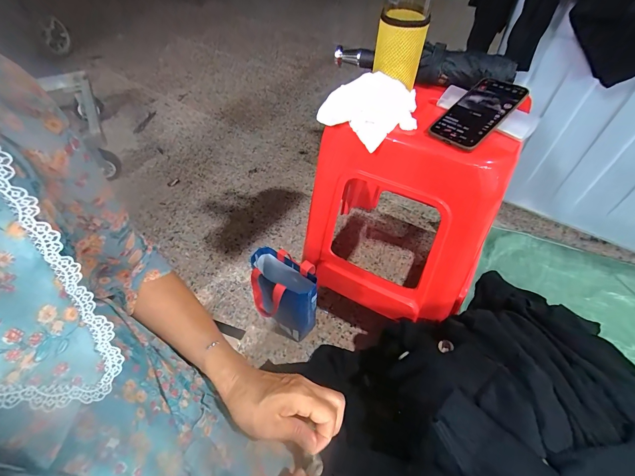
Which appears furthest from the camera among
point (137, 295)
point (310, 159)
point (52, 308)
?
point (310, 159)

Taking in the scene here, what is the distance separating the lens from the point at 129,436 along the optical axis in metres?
0.267

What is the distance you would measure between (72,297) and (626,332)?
1078 mm

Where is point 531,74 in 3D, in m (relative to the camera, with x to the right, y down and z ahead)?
(0.512, -0.392, 0.747)

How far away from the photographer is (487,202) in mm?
470

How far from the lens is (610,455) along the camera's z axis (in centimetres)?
43.7

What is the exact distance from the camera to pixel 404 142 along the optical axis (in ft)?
1.567

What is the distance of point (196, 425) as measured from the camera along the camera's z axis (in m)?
0.308

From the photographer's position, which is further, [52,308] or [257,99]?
[257,99]

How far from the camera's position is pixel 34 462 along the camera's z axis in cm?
19.1

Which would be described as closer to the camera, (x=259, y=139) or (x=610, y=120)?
(x=610, y=120)

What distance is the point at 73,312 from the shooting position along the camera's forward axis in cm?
21.3

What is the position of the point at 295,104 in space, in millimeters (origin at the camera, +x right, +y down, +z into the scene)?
(-100, -617, 1439)

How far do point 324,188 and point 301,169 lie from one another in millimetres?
606

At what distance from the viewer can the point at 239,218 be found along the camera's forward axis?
1024mm

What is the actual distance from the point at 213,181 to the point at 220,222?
7.99 inches

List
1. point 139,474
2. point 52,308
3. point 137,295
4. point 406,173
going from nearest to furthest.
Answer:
1. point 52,308
2. point 139,474
3. point 137,295
4. point 406,173

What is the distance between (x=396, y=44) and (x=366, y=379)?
61.4 centimetres

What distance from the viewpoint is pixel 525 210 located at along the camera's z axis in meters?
1.033

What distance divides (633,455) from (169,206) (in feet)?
3.969

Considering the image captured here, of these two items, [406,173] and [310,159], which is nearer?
[406,173]

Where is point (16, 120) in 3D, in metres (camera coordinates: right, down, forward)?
(-0.171, -0.067, 0.178)

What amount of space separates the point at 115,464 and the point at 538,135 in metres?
1.102
